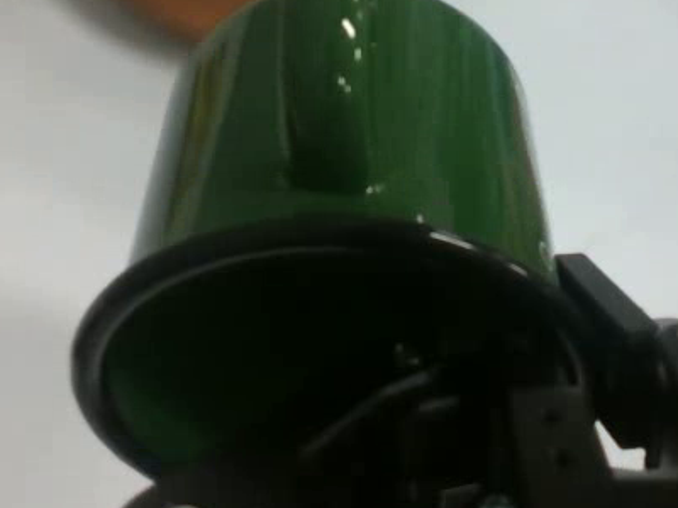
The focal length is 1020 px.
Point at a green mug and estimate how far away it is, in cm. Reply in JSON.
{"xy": [341, 234], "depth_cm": 13.0}
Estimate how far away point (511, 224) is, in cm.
14.5
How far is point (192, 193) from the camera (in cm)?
14.1
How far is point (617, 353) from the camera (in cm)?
14.8
